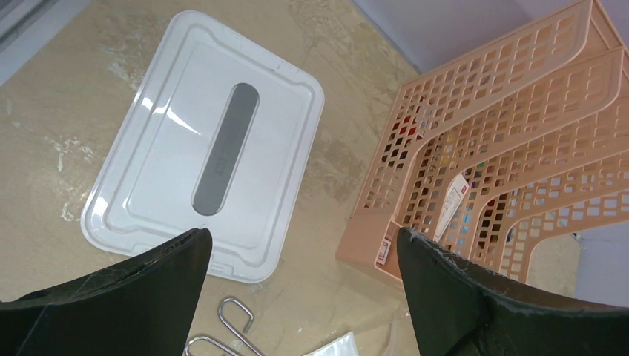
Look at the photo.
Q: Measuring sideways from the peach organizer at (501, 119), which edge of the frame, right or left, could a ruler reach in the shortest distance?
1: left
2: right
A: 2: right
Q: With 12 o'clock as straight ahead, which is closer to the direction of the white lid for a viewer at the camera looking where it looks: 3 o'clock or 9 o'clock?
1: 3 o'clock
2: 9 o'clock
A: 2: 9 o'clock
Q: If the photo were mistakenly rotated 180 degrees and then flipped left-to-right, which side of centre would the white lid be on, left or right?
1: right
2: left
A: 2: left
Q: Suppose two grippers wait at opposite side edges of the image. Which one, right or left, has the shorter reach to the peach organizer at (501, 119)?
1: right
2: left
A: 1: right
